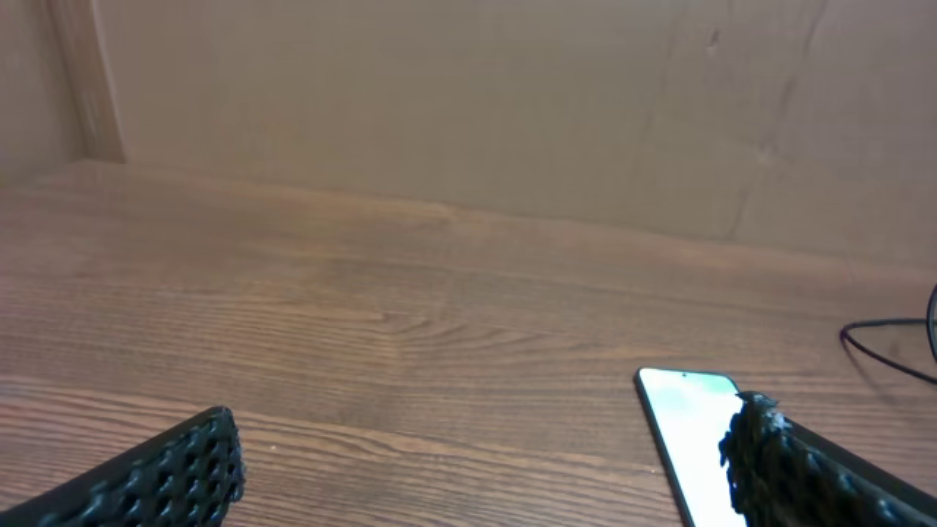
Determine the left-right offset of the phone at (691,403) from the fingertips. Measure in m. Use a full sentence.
The sideways correction needed to align the end effector with the phone at (691,403) is 0.159 metres right.
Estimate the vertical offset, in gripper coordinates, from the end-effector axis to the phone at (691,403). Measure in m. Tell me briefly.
The gripper should go 0.165 metres down.
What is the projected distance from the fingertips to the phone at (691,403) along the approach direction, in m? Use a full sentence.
The fingertips would come level with the phone at (691,403) after a forward move of 0.189 metres.
